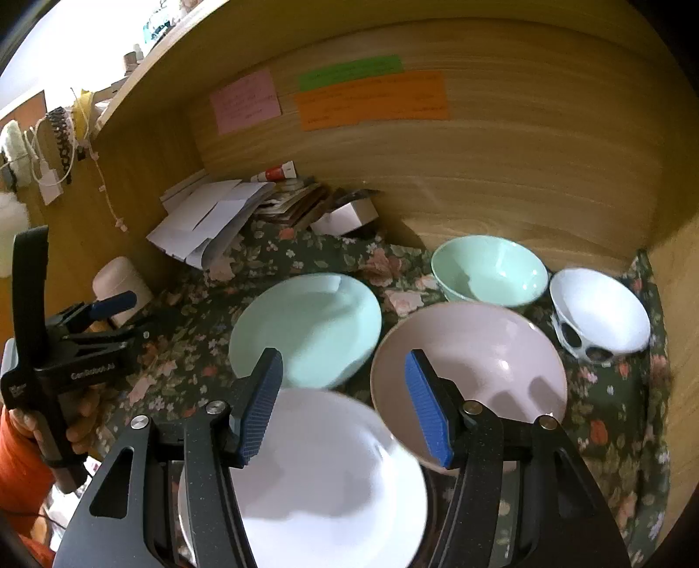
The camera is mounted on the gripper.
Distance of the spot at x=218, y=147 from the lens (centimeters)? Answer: ~42.4 centimeters
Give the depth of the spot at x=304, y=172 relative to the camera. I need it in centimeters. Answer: ~39.9 centimeters
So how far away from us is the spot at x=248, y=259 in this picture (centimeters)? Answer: ~35.5 centimeters
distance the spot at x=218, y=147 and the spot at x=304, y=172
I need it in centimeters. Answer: ~19.7 centimeters
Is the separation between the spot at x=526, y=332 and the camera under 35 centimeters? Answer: yes
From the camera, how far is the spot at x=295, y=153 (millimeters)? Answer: ~381 millimeters
